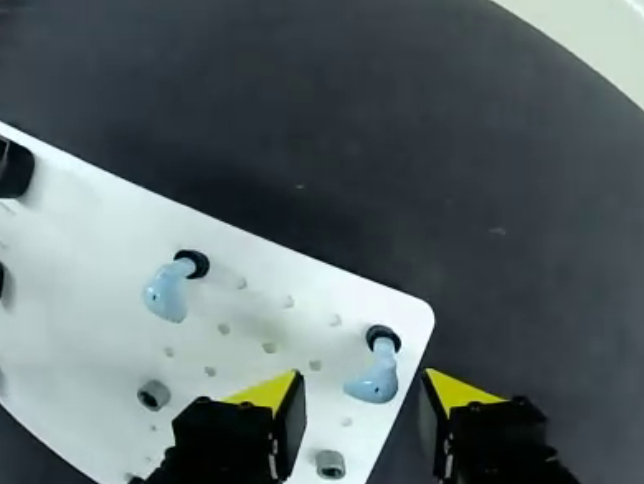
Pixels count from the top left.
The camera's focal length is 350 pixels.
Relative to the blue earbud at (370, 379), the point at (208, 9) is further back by 0.049 meters.
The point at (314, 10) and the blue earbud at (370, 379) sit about 0.172 meters from each other.
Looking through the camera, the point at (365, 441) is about 0.133 meters away.
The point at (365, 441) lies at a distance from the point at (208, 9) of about 0.228 meters.
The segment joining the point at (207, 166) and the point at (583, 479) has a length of 0.286 meters.
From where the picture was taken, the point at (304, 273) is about 0.137 meters away.
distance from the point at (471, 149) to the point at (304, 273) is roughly 0.095 meters
